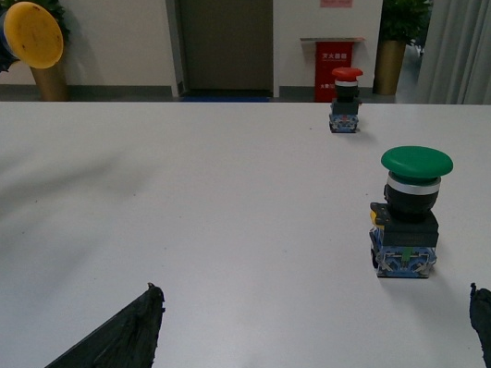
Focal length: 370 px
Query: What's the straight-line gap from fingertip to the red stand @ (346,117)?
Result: 0.405 m
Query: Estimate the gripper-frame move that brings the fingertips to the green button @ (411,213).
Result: right: 0.067 m, down: 0.035 m, forward: 0.109 m
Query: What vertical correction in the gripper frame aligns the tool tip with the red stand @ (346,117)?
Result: down: 0.057 m
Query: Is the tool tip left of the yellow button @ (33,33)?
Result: no
